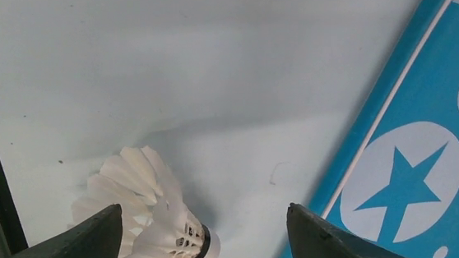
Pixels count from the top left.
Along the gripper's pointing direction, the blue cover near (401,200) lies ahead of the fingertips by 2 inches.
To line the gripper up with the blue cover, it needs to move 5 inches to the right.
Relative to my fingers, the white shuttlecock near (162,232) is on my left.
